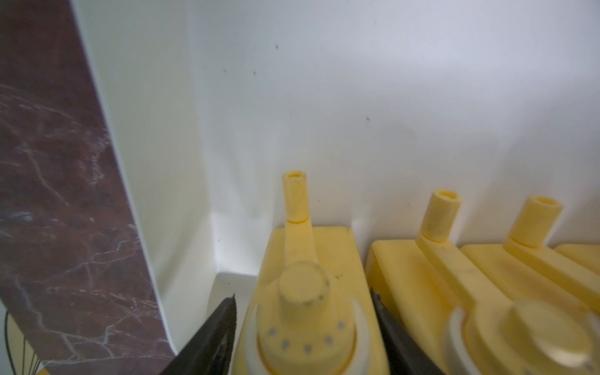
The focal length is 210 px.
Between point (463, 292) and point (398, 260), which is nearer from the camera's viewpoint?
point (463, 292)

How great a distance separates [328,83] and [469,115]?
0.219 ft

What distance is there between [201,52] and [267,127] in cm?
4.0

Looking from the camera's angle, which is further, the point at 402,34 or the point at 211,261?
the point at 211,261

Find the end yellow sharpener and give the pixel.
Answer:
(308, 260)

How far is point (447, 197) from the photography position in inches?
3.35

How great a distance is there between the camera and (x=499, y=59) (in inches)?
3.48

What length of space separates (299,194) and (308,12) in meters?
0.069

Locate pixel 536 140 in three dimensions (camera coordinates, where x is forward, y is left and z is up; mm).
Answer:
(101, -114, 21)

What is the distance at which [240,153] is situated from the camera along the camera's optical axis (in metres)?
0.106

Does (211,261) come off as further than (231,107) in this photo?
Yes

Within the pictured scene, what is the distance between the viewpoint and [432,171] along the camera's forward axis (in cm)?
10.8

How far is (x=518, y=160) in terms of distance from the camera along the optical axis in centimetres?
10.5

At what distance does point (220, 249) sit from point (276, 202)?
0.048 meters

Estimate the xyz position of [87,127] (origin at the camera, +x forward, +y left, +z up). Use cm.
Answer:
(10.4, 10.6, 2.8)

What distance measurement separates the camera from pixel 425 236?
0.297ft

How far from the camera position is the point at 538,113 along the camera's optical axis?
0.315ft

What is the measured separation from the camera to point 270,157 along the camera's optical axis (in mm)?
107
